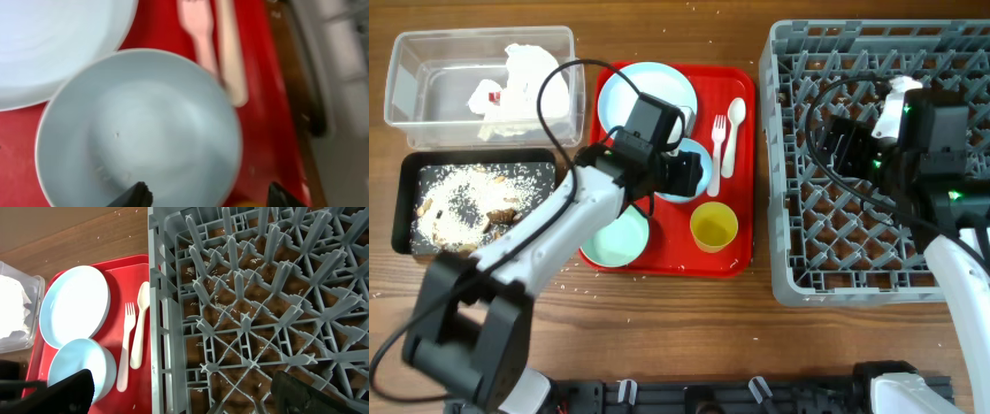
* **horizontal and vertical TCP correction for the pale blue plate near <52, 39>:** Left: 11 centimeters and up: 5 centimeters
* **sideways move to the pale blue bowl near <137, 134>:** Left: 6 centimeters
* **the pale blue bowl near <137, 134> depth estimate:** 17 centimeters
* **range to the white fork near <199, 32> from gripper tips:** 14 centimeters
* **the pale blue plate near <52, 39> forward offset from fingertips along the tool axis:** 9 centimeters
